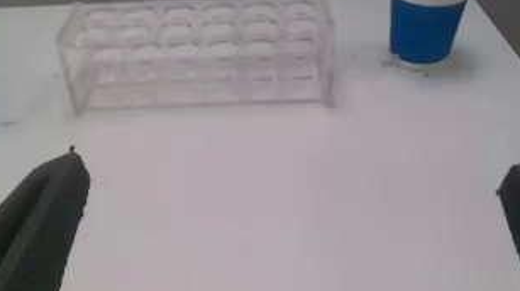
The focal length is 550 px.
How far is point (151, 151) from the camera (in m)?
0.459
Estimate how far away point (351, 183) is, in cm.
42.2
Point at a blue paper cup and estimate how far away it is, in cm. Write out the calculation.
Position in the image: (427, 2)
Edges: (392, 10), (463, 10)
Size in the image = 463 - 392 = 71 px
Actual size ≈ 6.3 cm
Depth = focal length × actual size / size in the image = 550 × 6.3 / 71 = 48.8 cm
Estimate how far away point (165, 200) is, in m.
0.415
